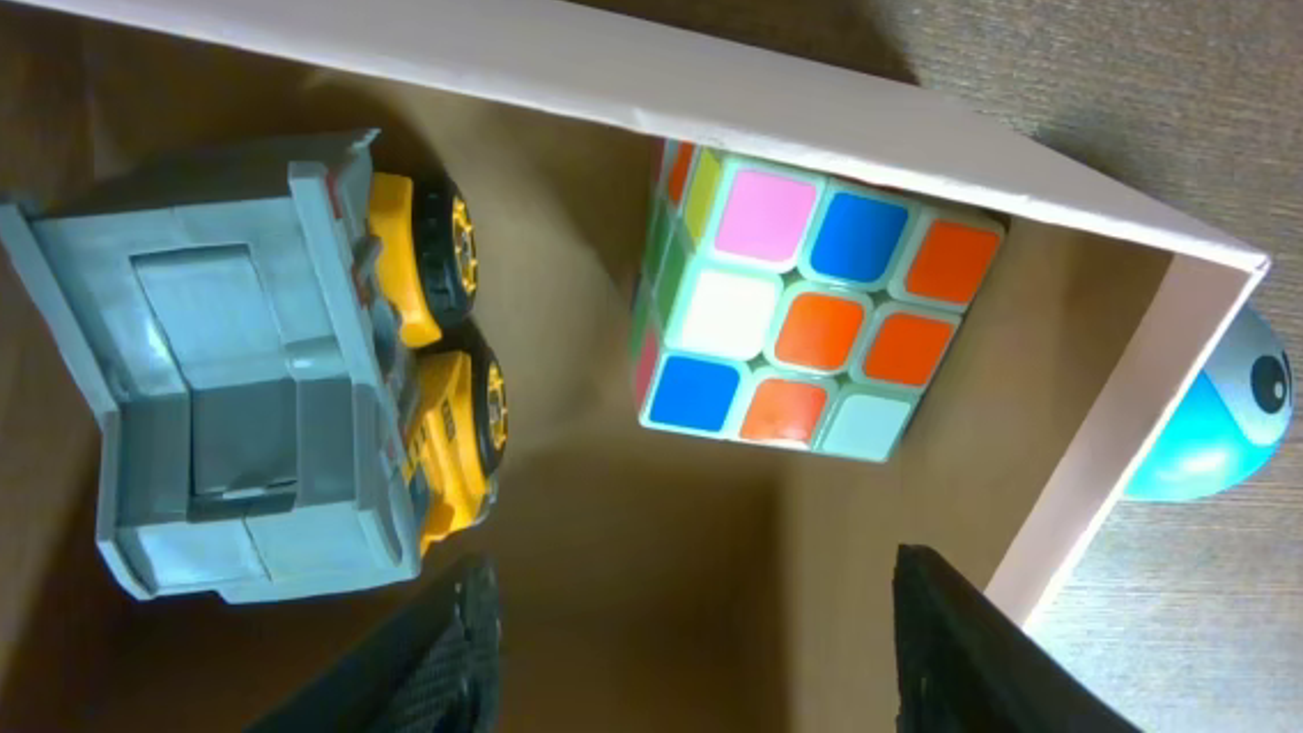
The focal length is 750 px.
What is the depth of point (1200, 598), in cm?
29.5
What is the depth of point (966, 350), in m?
0.146
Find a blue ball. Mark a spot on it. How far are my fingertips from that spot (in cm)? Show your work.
Where the fingertips would meet: pixel (674, 590), depth ≈ 9.5 cm
Blue ball: pixel (1216, 444), depth ≈ 17.3 cm
Ahead = object depth − fingertip depth = 17.3 − 9.5 = 7.8 cm
Right of the fingertips ≈ 12.7 cm
Down from the fingertips ≈ -0.5 cm
Total distance = √(ahead² + right² + down²) = √(7.8² + 12.7² + (-0.5)²) = 14.9 cm
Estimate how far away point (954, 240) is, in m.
0.136
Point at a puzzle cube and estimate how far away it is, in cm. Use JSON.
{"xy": [812, 274], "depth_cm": 13.5}
